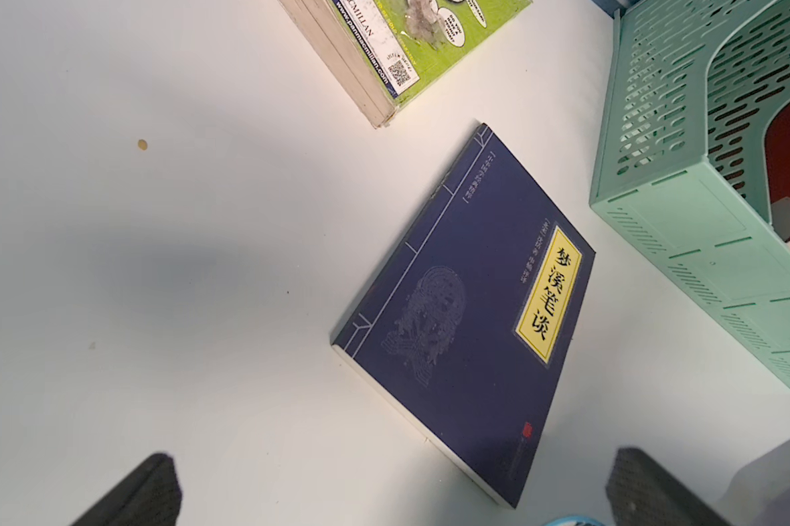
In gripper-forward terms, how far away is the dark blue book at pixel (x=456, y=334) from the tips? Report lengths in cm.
Something like 13.5 cm.
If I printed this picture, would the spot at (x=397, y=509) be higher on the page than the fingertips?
No.
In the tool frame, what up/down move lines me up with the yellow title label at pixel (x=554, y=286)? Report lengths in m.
The gripper should go 0.100 m down.
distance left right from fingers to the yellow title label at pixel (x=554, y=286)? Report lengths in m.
Just about 0.110 m right.
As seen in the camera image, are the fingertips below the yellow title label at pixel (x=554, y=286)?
Yes.
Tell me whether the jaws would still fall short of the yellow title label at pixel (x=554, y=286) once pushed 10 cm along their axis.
yes
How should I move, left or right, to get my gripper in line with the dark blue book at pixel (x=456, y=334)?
The answer is right.
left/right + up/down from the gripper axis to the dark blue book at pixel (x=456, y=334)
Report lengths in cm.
Shift 3.5 cm right and 9.1 cm down.
